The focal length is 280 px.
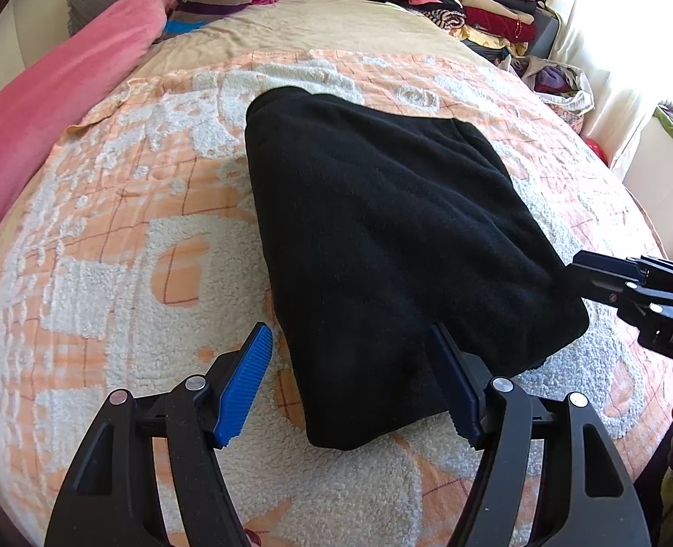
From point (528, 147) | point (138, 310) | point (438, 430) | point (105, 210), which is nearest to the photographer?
point (438, 430)

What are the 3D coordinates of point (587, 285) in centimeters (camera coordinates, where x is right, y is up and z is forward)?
(14.4, -1.0, 11.5)

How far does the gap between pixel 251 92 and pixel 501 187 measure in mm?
329

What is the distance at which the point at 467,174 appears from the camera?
15.5 centimetres

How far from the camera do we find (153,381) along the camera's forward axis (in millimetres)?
144

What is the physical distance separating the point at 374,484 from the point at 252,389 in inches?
3.64

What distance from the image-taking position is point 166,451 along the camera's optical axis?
0.12 metres

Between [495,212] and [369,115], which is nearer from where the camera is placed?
[495,212]

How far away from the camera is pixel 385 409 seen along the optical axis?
0.11m

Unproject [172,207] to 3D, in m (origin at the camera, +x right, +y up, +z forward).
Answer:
(-0.142, 0.055, 0.208)

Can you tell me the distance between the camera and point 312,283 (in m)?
0.13

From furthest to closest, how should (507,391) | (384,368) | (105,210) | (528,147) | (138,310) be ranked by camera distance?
(528,147) → (105,210) → (138,310) → (384,368) → (507,391)

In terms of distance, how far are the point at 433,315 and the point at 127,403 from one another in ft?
0.41

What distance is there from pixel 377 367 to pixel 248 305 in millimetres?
96

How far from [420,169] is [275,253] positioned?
0.10 m

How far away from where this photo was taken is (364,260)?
5.10 inches

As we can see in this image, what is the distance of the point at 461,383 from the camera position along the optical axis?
77mm

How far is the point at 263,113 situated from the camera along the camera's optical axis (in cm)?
17.9

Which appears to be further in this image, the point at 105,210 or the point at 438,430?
the point at 105,210

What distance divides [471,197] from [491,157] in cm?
5.5

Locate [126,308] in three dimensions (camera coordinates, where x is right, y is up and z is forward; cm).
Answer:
(-15.4, -2.8, 16.4)

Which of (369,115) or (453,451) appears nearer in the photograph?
(453,451)

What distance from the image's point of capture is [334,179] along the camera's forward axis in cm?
14.7
